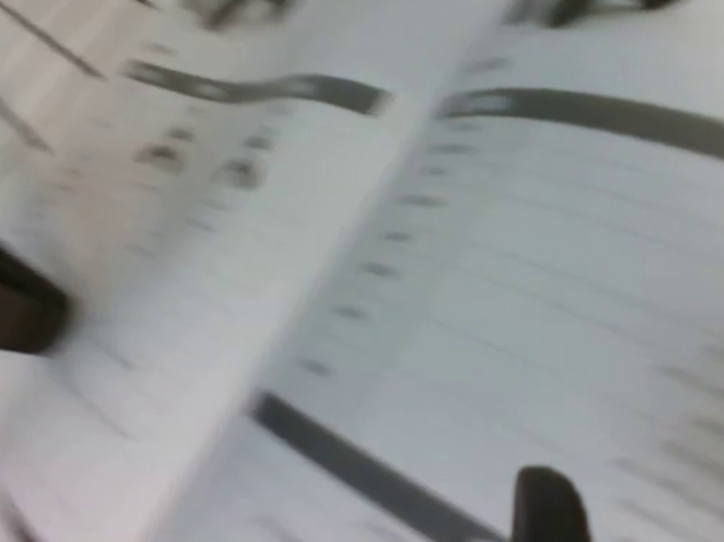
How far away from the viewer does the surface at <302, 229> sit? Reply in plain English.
Measured from the camera, the surface at <302, 229> is 25.6cm away.

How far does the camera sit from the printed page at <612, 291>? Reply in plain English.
From the lens, the printed page at <612, 291> is about 19.0cm away.

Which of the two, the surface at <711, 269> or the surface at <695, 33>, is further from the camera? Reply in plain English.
Between the surface at <711, 269> and the surface at <695, 33>, the one lying at greater depth is the surface at <695, 33>.

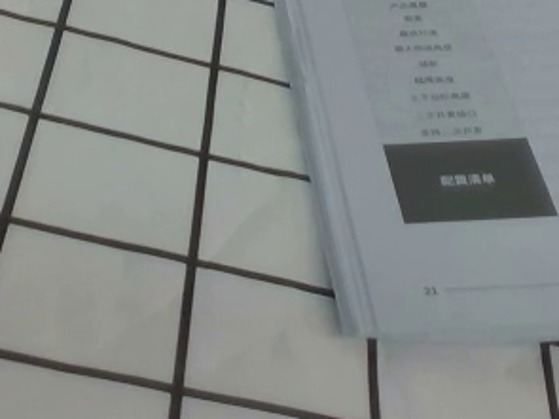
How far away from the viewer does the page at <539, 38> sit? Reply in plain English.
Measured from the camera, the page at <539, 38> is 37.5cm away.

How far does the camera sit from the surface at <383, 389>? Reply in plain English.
From the lens, the surface at <383, 389> is about 28.4cm away.

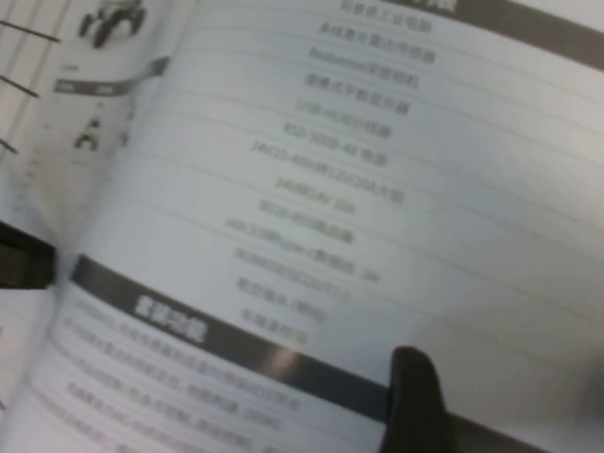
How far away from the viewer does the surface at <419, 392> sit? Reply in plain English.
Measured from the camera, the surface at <419, 392> is 9.6cm away.

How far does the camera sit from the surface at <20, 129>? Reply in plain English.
From the lens, the surface at <20, 129> is about 38.2cm away.

